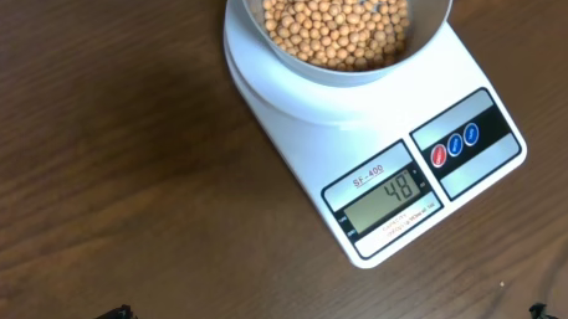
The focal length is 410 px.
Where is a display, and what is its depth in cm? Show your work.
Position in the image: (397, 193)
Endpoints: (351, 221), (413, 180)
Apparent size = √((413 − 351)² + (221 − 180)²) = 74 px
Physical size ≈ 5.1 cm
Depth = focal length × physical size ÷ apparent size = 410 × 5.1 ÷ 74 = 28.3 cm
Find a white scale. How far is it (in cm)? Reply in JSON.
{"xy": [397, 145], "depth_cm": 27.3}
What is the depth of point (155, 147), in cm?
27.8
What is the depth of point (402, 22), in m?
0.262
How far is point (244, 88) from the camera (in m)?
0.267
